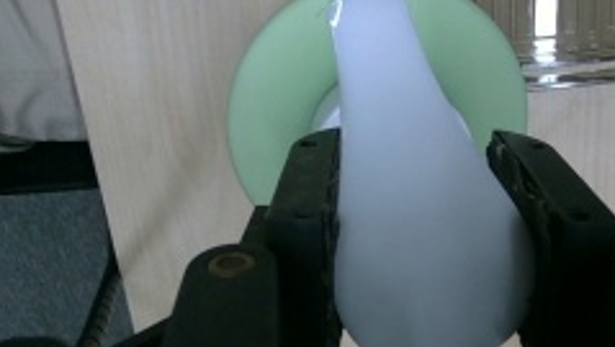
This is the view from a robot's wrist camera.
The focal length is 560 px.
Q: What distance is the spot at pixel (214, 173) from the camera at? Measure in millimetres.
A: Roughly 348 millimetres from the viewpoint.
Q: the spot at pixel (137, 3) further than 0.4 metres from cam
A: No
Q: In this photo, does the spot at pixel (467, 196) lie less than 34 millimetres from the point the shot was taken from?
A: No
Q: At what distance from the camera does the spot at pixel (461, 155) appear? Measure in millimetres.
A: Depth: 89 millimetres.
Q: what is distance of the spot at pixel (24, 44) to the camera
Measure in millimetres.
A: I'd say 356 millimetres.
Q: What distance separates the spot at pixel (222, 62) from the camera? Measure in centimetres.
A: Around 32.4 centimetres.
